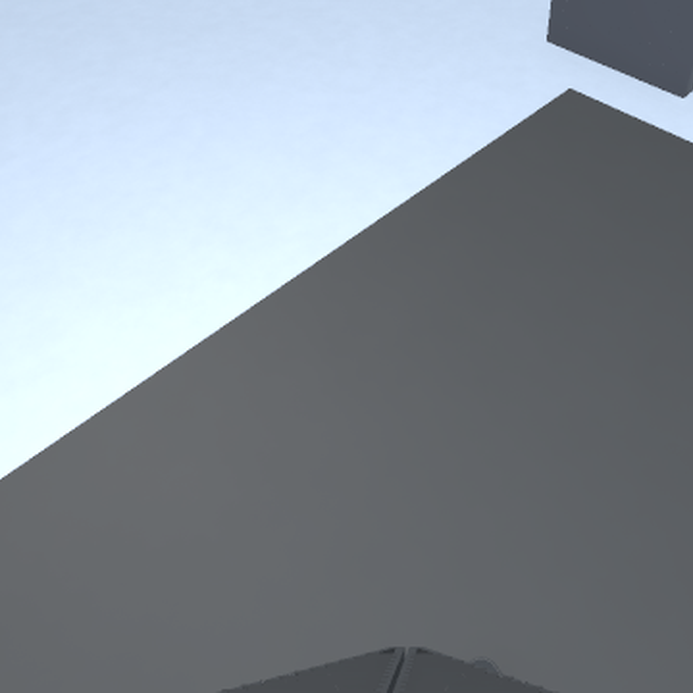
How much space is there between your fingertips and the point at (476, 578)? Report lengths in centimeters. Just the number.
30.2
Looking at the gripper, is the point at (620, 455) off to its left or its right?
right
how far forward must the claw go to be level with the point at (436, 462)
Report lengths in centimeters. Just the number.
34.4
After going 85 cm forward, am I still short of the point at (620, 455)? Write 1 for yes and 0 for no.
0
